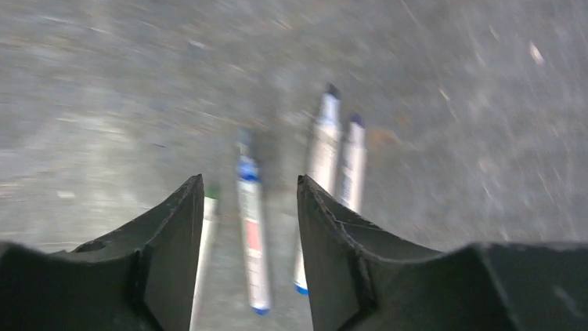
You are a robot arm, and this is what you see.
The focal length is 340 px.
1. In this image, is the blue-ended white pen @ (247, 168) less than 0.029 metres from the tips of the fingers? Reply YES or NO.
NO
